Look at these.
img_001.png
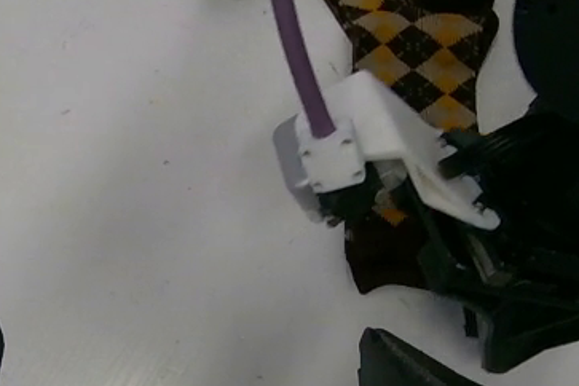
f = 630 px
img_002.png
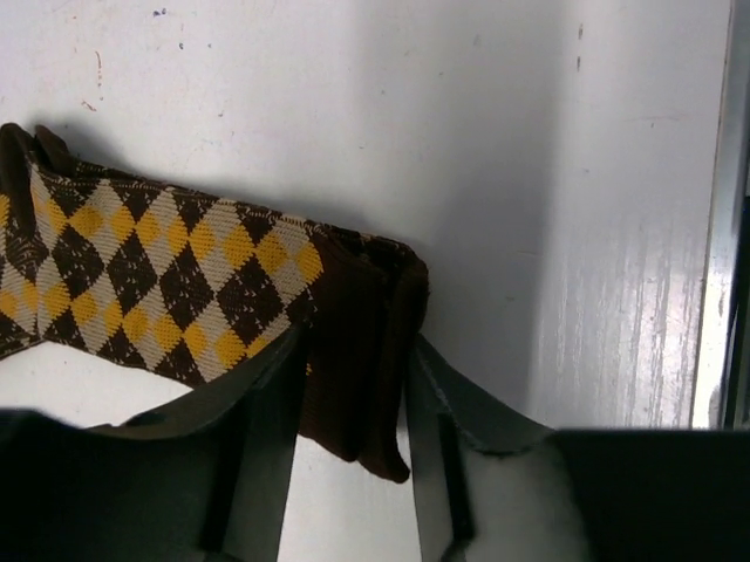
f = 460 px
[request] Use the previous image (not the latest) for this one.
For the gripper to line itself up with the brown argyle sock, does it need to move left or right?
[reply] Right.
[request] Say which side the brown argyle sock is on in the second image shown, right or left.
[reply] Left.
